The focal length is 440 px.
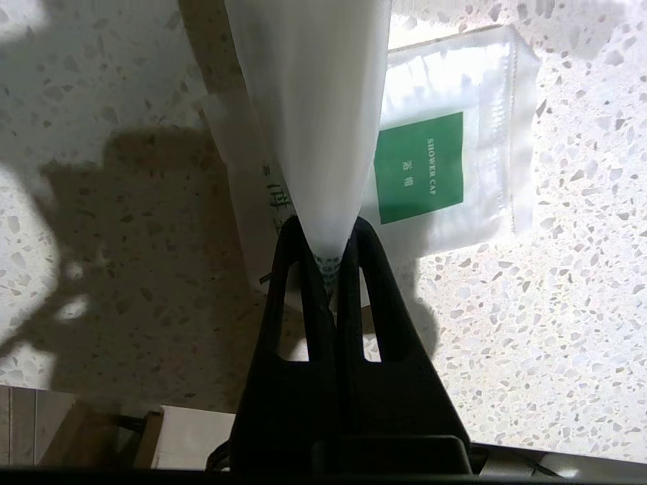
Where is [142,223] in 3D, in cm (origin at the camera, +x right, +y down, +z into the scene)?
(-5.9, -0.6, 13.9)

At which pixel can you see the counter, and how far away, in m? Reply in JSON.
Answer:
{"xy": [600, 304], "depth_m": 0.178}

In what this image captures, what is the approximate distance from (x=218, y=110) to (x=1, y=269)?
0.090 meters

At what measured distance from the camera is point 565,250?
0.166 m

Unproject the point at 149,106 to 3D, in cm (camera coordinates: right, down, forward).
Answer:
(-5.2, -4.0, 12.7)

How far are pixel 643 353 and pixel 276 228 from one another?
163mm

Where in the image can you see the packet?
(316, 100)

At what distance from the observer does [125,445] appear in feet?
3.738

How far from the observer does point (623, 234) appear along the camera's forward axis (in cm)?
16.7

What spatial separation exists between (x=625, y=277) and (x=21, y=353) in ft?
0.740

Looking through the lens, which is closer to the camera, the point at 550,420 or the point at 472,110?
the point at 472,110

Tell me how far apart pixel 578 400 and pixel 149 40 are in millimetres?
216

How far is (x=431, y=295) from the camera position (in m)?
0.166

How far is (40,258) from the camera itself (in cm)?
13.8

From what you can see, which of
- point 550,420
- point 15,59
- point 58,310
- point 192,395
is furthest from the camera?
point 550,420

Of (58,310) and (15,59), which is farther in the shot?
(58,310)

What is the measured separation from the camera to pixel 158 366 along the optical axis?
16.0 centimetres

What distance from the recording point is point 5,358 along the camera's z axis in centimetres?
14.9

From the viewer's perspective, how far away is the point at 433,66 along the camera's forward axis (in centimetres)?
13.4
